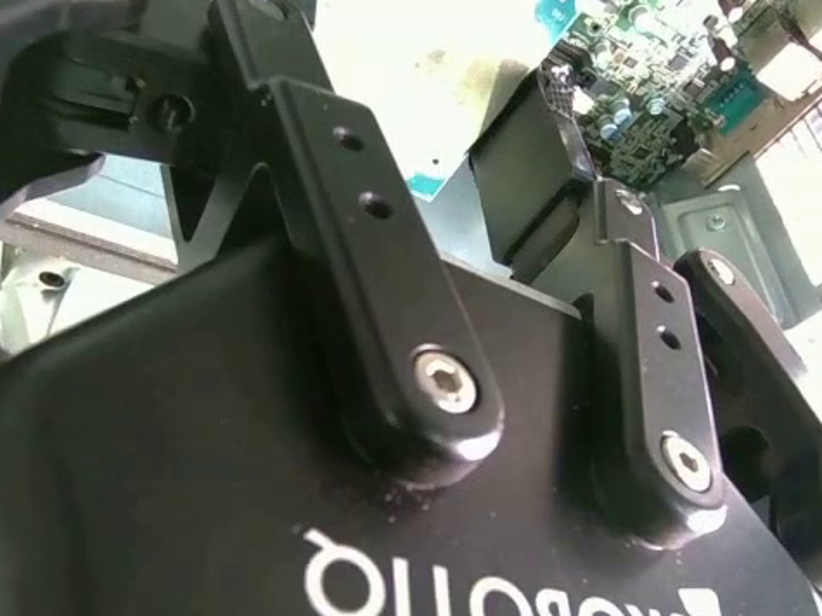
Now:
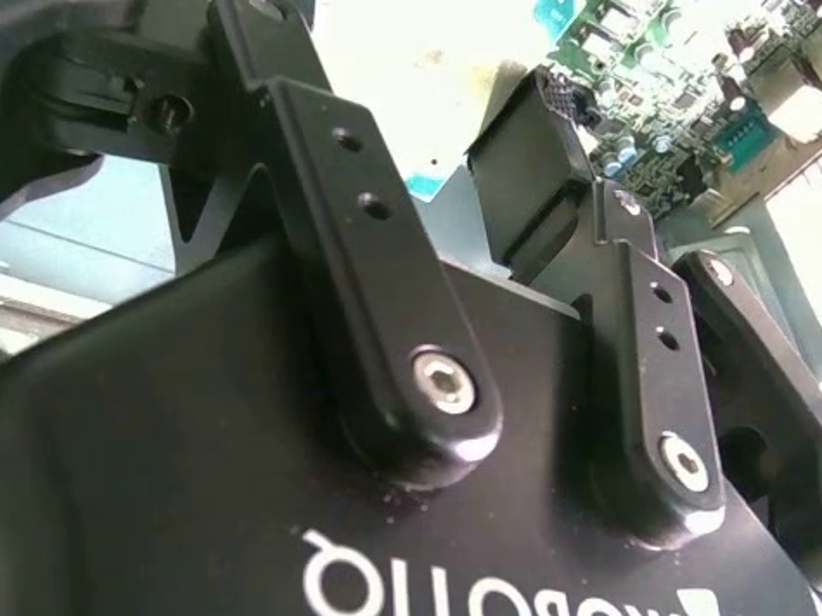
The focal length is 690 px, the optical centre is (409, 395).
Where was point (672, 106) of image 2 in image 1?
[665, 68]
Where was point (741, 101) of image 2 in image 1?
[731, 61]
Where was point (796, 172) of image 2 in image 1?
[784, 129]
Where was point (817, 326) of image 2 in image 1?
[803, 272]
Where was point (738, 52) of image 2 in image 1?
[727, 13]
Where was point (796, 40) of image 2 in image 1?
[784, 2]
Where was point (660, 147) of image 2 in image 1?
[654, 110]
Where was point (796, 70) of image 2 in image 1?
[783, 29]
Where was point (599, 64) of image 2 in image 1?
[595, 26]
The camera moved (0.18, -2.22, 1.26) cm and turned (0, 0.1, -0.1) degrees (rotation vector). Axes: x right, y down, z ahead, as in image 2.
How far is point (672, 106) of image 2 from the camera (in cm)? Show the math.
Same point in image 1: (665, 68)
Lens distortion: small
Without the rotation = (665, 68) rotated by (0, -0.1, 0.1) degrees = (664, 69)
Shift in y = 69 - 106 = -37 px
Pixels from centre = 69 - 395 = -326 px
Depth = (focal length · move down - pixels from centre · move ahead) / shift = (690 · (-2.22) - (-326) · 1.26) / (-37) = (-1531.8 - (-410.76)) / (-37) = -1121.04 / (-37) = 30.3 cm
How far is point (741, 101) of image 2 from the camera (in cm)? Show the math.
Same point in image 1: (731, 61)
Lens distortion: small
Without the rotation = (731, 61) rotated by (0, -0.1, 0.1) degrees = (730, 62)
Shift in y = 62 - 101 = -39 px
Pixels from centre = 62 - 395 = -333 px
Depth = (focal length · move down - pixels from centre · move ahead) / shift = (690 · (-2.22) - (-333) · 1.26) / (-39) = (-1531.8 - (-419.58)) / (-39) = -1112.22 / (-39) = 28.5 cm
